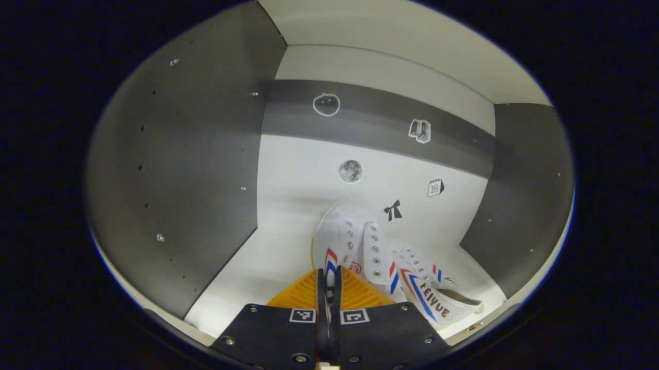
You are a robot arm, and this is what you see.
Query: the spot at pixel (396, 210) further than 500 millimeters from cam
Yes or no?
Result: no
Query: Estimate the camera's range to the spot at pixel (381, 117). I need it in mm.
Result: about 239 millimeters
Query: Distance of the spot at pixel (281, 135) from the lens (mm)?
Result: about 252 millimeters
Query: Quick one: depth of the spot at pixel (329, 100) (mm)?
Result: about 232 millimeters
Query: What's the distance from my viewpoint to the spot at pixel (351, 143) (mm)?
Result: about 256 millimeters
Query: How much is the distance from the spot at pixel (273, 253) to the spot at pixel (329, 100) (mm)?
Result: about 309 millimeters
